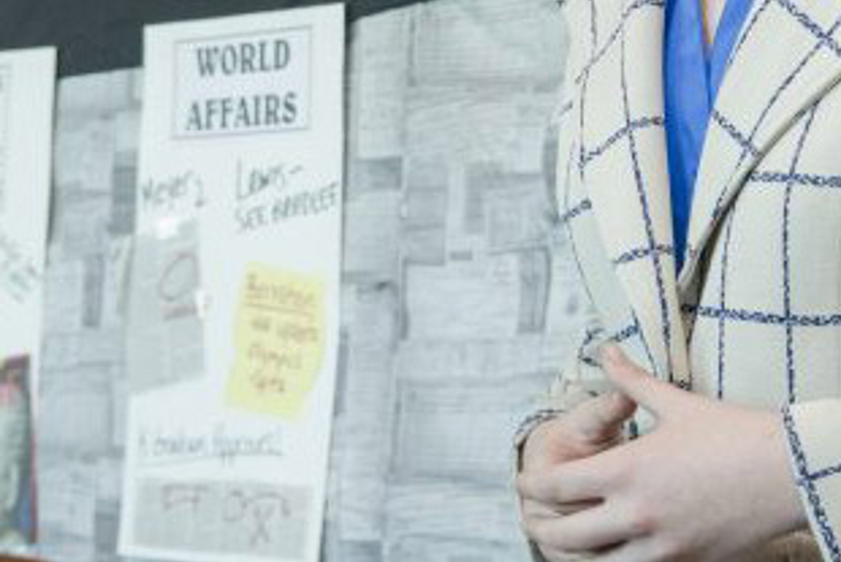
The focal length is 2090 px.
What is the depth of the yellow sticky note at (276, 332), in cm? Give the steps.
Edges: (290, 272), (266, 415)
Actual size: about 16.0 cm
Size in pixels = sqrt((290 - 266)^2 + (415 - 272)^2) = 145 px
Distance = focal length * actual size / size in pixels = 2090 * 16.0 / 145 = 230.6 cm
